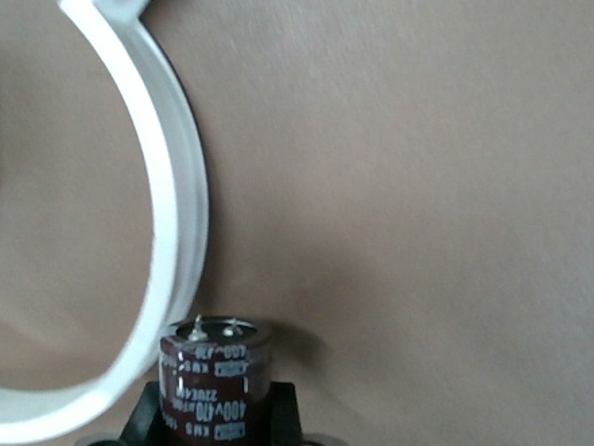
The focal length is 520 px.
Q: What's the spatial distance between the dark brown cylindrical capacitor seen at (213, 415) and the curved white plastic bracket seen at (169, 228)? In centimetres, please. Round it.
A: 5 cm
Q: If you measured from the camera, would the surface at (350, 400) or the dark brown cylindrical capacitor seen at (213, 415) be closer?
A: The dark brown cylindrical capacitor seen at (213, 415)
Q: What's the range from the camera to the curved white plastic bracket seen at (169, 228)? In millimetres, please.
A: 145 mm
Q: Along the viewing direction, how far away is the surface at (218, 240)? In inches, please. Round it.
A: 6 in
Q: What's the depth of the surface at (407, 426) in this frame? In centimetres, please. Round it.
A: 16 cm
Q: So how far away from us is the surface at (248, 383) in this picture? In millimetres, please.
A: 127 mm
